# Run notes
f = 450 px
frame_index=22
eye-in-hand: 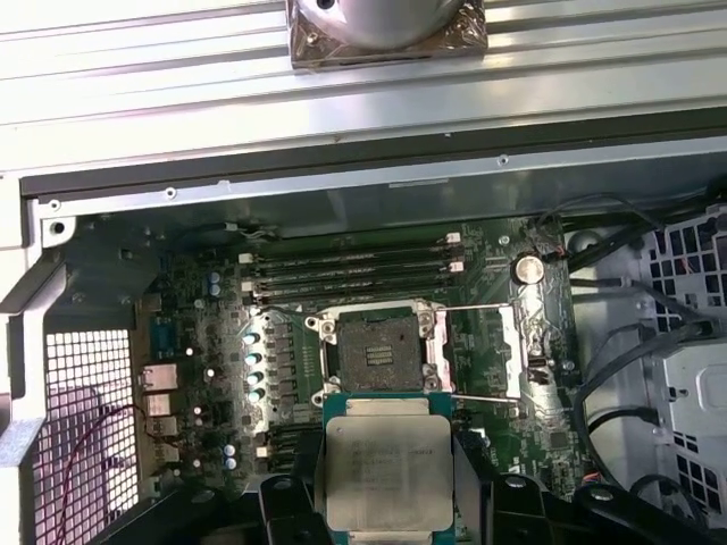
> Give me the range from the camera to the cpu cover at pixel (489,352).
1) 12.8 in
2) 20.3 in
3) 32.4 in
1) 12.8 in
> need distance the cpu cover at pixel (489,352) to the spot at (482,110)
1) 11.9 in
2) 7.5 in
2) 7.5 in
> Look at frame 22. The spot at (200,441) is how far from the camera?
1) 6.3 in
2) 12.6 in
2) 12.6 in
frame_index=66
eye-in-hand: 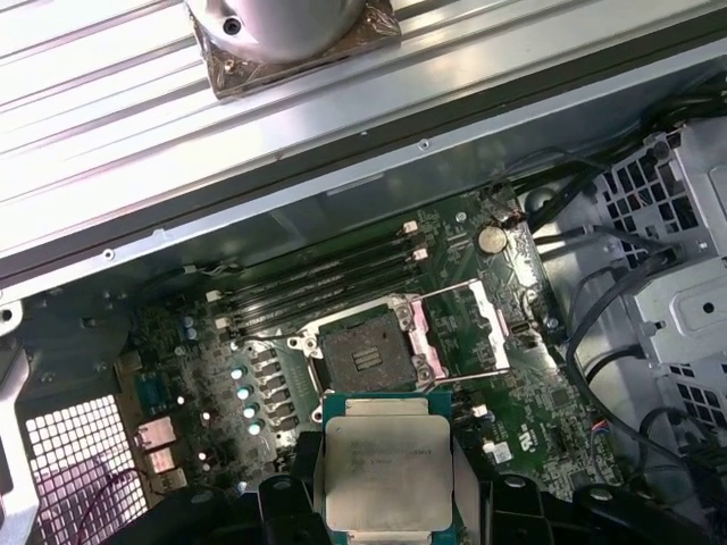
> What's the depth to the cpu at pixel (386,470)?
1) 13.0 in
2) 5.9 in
2) 5.9 in
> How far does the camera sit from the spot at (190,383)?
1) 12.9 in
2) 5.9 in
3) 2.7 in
1) 12.9 in
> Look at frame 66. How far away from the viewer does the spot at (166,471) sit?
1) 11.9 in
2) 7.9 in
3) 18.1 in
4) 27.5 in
1) 11.9 in
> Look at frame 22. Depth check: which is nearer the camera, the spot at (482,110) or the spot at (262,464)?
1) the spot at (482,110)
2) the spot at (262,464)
2) the spot at (262,464)
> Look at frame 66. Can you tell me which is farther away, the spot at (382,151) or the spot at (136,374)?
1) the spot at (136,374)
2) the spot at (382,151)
1) the spot at (136,374)
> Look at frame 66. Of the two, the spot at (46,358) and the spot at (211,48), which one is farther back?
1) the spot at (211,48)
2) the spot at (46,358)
1) the spot at (211,48)
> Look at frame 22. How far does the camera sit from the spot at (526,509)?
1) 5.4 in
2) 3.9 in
2) 3.9 in
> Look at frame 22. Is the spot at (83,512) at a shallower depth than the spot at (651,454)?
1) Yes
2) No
1) Yes
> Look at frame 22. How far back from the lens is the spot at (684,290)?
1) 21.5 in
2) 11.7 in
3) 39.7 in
2) 11.7 in
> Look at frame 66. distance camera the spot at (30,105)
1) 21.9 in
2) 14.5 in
2) 14.5 in
